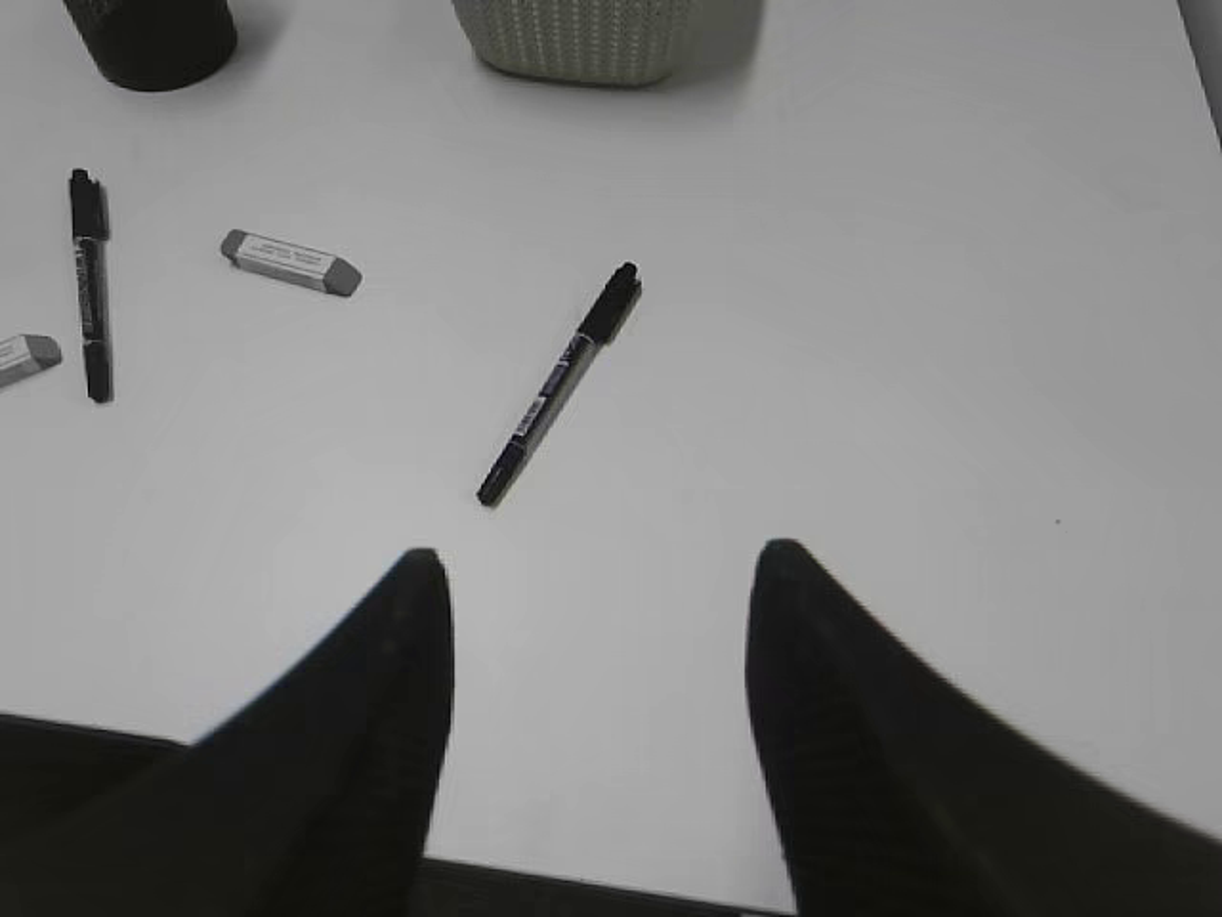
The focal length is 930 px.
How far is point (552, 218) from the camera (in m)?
0.472
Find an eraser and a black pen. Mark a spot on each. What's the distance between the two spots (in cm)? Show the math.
Eraser: pixel (264, 256), depth ≈ 44.2 cm
Black pen: pixel (613, 304), depth ≈ 43.2 cm
Difference across the image ≈ 16.6 cm
Depth difference = 44.2 - 43.2 = 1.0 cm
Total distance = √(difference across the image² + depth difference²) = √(16.6² + 1.0²) = 16.6 cm
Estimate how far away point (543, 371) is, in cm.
42.3
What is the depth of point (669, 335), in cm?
43.5
